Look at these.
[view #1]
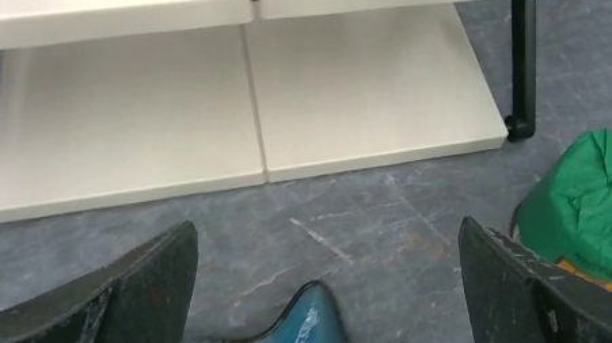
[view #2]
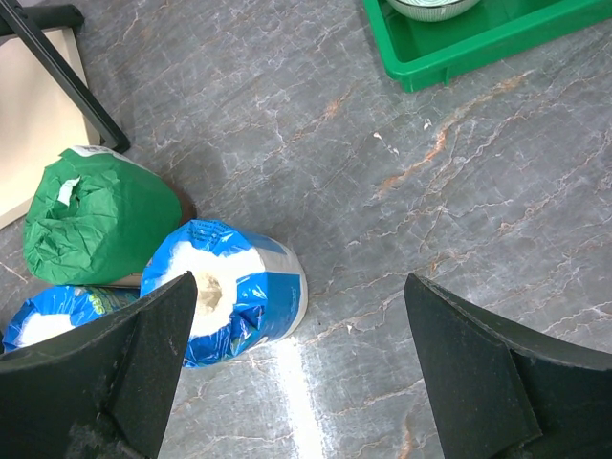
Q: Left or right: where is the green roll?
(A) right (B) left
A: (B)
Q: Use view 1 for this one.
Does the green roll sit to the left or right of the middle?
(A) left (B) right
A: (B)
